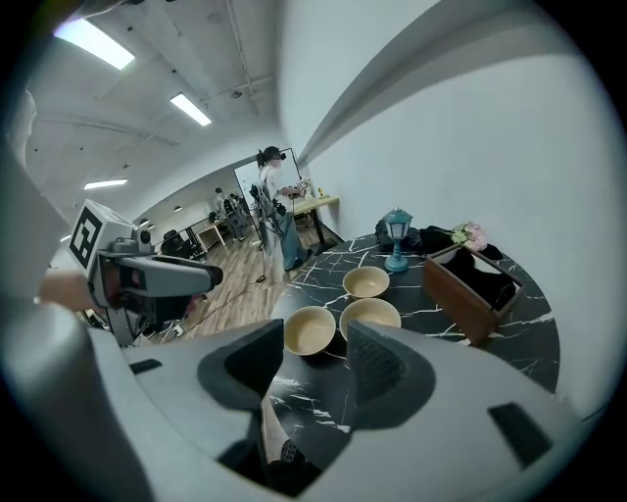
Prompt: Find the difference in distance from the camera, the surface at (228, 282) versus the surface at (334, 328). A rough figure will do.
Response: Roughly 1.8 meters

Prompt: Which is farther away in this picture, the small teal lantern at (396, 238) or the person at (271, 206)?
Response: The person

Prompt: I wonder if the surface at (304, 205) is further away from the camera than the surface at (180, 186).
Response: No

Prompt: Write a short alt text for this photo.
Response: A gripper reaches toward a black marble-patterned table holding bowls, a lantern, a brown box and pink flowers.

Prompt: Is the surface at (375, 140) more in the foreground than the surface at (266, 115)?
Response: Yes

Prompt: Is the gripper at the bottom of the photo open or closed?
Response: The gripper is open, with a gap between its jaws.

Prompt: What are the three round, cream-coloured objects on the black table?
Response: Bowls

